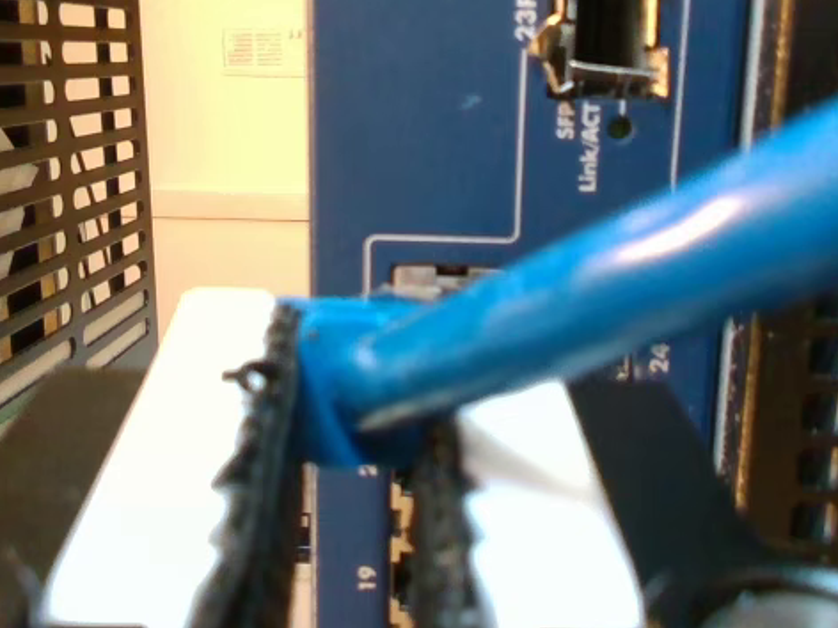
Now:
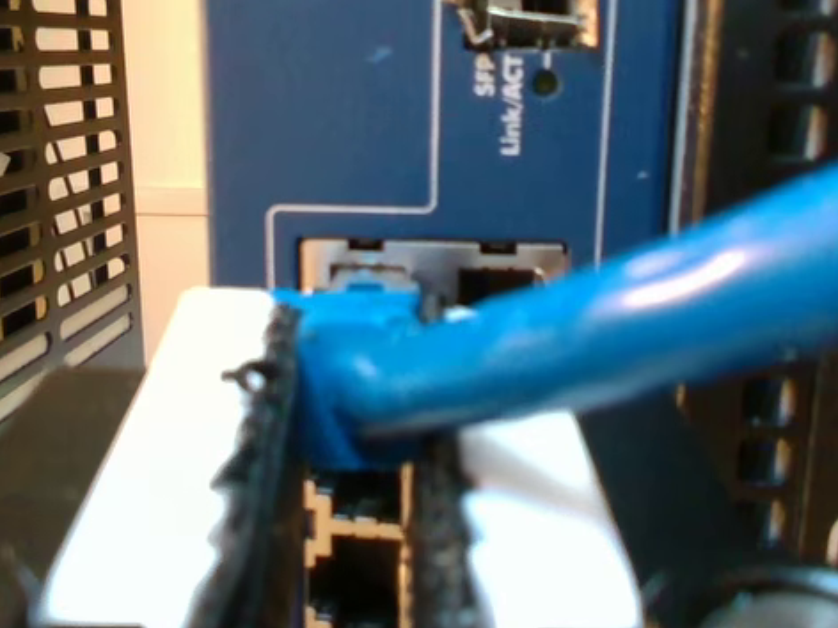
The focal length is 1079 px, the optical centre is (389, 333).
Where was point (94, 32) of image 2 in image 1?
[113, 45]
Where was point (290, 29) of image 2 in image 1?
[389, 79]
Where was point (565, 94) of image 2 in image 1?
[637, 138]
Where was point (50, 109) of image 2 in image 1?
[74, 121]
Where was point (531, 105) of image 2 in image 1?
[607, 147]
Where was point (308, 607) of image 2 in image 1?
[391, 599]
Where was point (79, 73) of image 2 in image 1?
[98, 85]
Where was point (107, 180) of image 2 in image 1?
[124, 189]
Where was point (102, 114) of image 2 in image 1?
[119, 125]
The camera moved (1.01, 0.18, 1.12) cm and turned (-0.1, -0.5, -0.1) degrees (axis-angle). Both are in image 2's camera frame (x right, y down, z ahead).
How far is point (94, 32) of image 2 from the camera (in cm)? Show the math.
Match in image 1: (113, 45)
Lens distortion: small
Corrected for the turn = (113, 45) rotated by (0.1, 0.5, 0.1) degrees = (123, 43)
Disparity in x = 123 − 94 = 29 px
Pixels from centre = 123 − 389 = -266 px
Depth = (focal length × move right − pixels from centre × move ahead) ÷ disparity = (1079 × 1.01 − (-266) × 1.12) ÷ 29 = (1089.79 − (-297.92)) ÷ 29 = 1387.71 ÷ 29 = 47.9 cm
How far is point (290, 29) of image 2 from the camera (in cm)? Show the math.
Match in image 1: (389, 79)
Lens distortion: small
Corrected for the turn = (389, 79) rotated by (0.1, 0.5, 0.1) degrees = (399, 77)
Disparity in x = 399 − 290 = 109 px
Pixels from centre = 399 − 389 = 10 px
Depth = (focal length × move right − pixels from centre × move ahead) ÷ disparity = (1079 × 1.01 − 10 × 1.12) ÷ 109 = (1089.79 − 11.2) ÷ 109 = 1078.59 ÷ 109 = 9.9 cm
